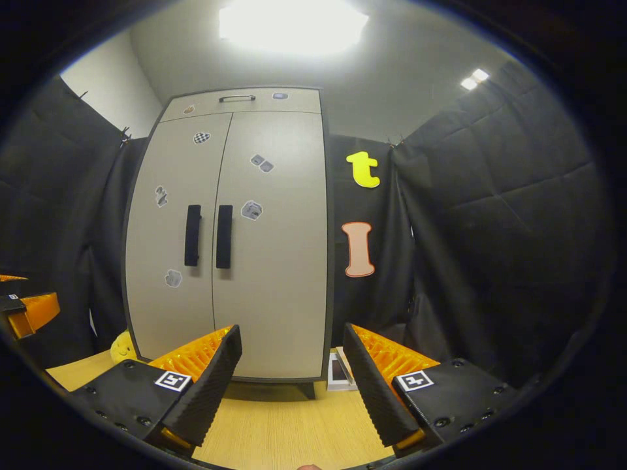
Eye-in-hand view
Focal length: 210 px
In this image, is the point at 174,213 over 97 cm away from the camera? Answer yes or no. No
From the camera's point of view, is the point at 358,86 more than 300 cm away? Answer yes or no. No
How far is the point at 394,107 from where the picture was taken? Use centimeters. 138.8 cm
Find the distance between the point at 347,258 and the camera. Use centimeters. 109.6 cm
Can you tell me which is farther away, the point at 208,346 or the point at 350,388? The point at 350,388
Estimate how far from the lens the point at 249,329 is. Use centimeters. 40.3 cm
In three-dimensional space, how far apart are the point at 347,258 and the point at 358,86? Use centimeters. 166.8 cm
